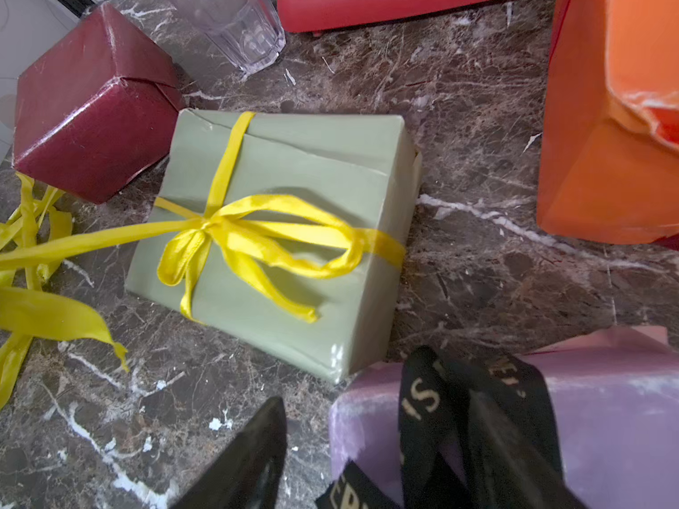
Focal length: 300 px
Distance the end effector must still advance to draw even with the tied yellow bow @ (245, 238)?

7.2 cm

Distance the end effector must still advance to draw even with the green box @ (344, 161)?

10.6 cm

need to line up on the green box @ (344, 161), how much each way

1.9 cm to the left, 4.9 cm up

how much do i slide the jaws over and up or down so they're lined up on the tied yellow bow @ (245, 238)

6.6 cm to the left, 2.1 cm up

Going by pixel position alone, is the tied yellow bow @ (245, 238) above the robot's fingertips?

yes

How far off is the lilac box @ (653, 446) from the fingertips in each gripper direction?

8.3 cm to the right, 0.4 cm down, 0.8 cm back

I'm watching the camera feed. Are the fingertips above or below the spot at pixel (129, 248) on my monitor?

below

